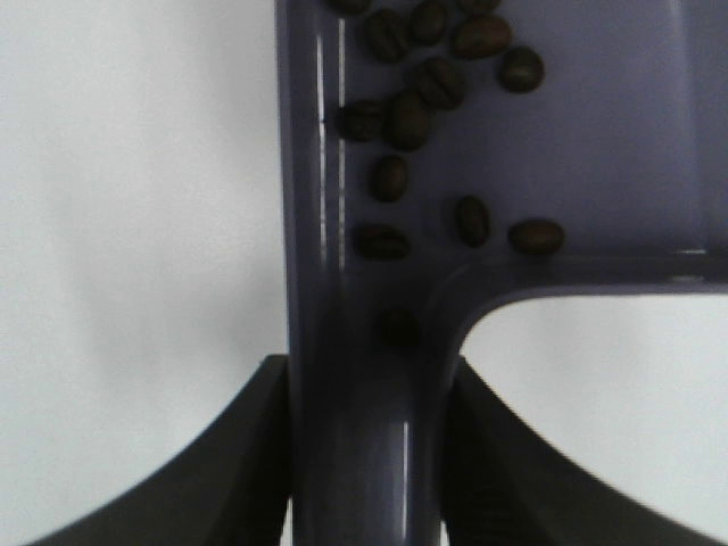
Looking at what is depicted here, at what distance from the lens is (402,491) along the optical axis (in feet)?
0.417

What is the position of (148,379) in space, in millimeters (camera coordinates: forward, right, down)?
(177, -67, 41)

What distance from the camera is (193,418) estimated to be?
179mm

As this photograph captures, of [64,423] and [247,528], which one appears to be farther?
[64,423]

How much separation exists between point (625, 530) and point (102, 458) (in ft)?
0.537

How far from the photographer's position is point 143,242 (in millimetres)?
172

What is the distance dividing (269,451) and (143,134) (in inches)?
4.37

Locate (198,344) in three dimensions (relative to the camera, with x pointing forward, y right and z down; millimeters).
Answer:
(177, -51, 30)

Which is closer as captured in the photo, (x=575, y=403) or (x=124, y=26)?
(x=124, y=26)

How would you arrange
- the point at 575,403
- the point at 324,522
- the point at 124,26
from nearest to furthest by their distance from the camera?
the point at 324,522
the point at 124,26
the point at 575,403

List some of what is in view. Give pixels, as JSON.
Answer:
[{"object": "grey-purple plastic dustpan", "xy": [614, 148]}]

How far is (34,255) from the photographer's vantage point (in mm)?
170

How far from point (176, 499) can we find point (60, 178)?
0.429 feet

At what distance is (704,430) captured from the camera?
0.198m

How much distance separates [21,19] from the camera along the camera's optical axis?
0.163 meters

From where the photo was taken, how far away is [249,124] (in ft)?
0.565

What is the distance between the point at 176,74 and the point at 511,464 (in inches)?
5.65

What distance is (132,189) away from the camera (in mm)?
171
